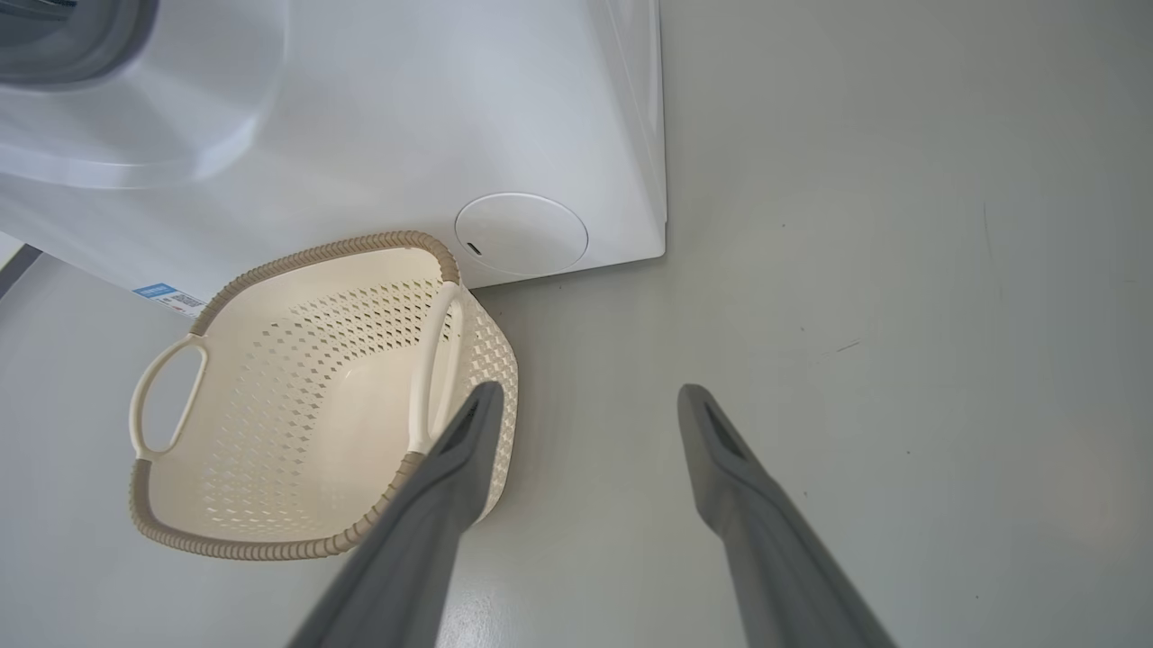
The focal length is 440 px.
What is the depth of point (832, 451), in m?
0.281
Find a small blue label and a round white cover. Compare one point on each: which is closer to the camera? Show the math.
Small blue label: pixel (155, 290), depth ≈ 45.5 cm
Round white cover: pixel (520, 234), depth ≈ 34.7 cm
Comparison: 34.7 < 45.5
Closer: round white cover
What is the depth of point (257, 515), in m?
0.375
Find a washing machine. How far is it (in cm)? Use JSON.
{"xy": [359, 136], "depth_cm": 26.5}
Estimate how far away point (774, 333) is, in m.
0.327
